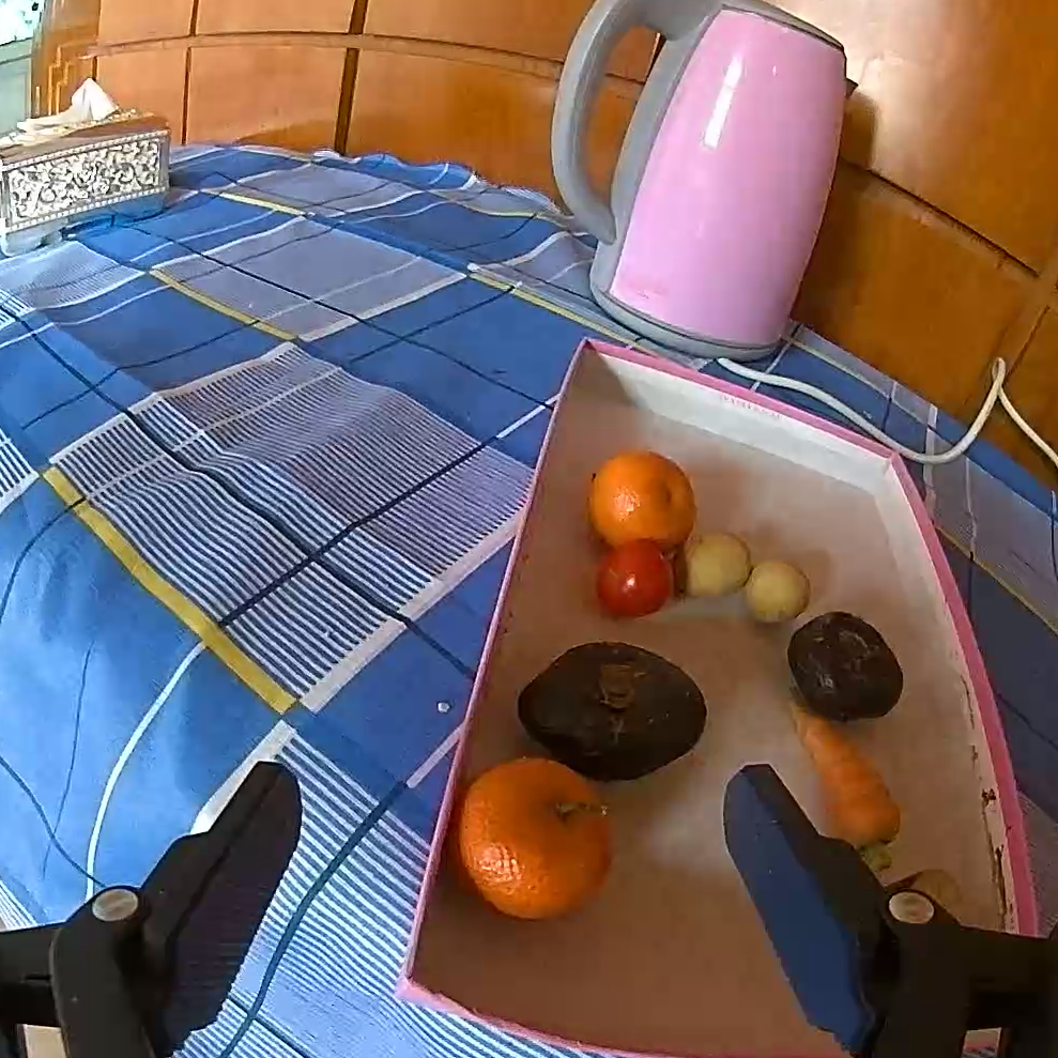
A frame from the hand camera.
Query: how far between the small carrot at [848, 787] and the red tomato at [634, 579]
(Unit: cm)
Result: 9.9
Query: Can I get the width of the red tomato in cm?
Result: 2.7
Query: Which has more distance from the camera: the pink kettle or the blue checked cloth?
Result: pink kettle
